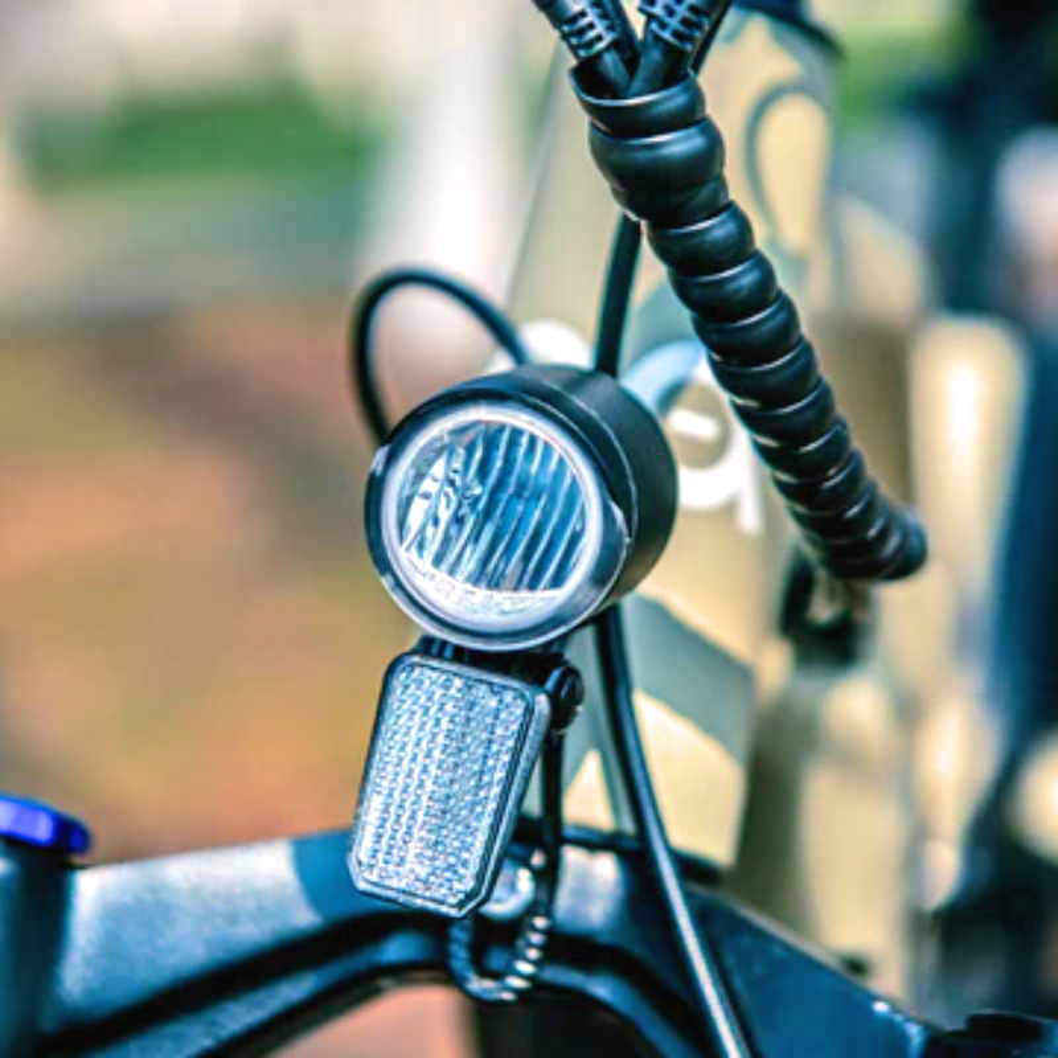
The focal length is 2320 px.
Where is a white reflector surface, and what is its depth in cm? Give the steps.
Pixel: (443, 782)
Endpoints: (409, 903), (478, 671)
Span in pixels = sqrt((478 - 409)^2 + (903 - 671)^2) = 242 px
True span: about 4.8 cm
Depth = focal length * true span / span in pixels = 2320 * 4.8 / 242 = 46.0 cm
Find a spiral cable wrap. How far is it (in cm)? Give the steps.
Pixel: (747, 327)
Endpoints: (577, 77), (882, 577)
Span in pixels = sqrt((882 - 577)^2 + (577 - 77)^2) = 586 px
True span: about 11.8 cm
Depth = focal length * true span / span in pixels = 2320 * 11.8 / 586 = 46.7 cm
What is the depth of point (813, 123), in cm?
63.5
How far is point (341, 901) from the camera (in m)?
0.53
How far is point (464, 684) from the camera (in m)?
0.47
